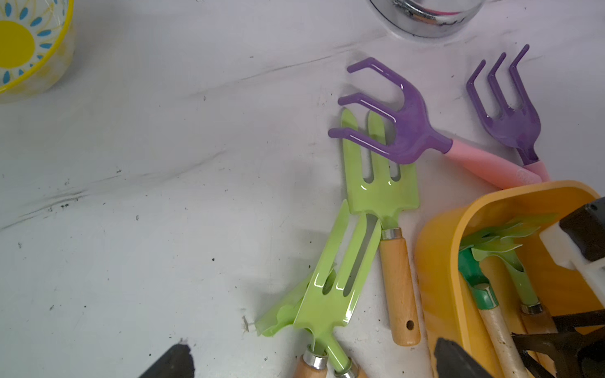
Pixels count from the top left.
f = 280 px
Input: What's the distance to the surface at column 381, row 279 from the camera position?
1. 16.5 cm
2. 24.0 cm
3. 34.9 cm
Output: 2. 24.0 cm
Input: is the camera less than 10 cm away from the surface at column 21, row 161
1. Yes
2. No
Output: 2. No
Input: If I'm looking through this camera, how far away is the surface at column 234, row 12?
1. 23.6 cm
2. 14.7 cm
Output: 1. 23.6 cm
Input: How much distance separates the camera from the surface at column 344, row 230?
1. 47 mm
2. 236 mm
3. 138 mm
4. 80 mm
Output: 2. 236 mm
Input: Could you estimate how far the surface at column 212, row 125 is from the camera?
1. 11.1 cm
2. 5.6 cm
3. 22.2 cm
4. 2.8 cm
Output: 3. 22.2 cm
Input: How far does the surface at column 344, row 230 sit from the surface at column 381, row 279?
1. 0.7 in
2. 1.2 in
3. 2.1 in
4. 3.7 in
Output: 3. 2.1 in
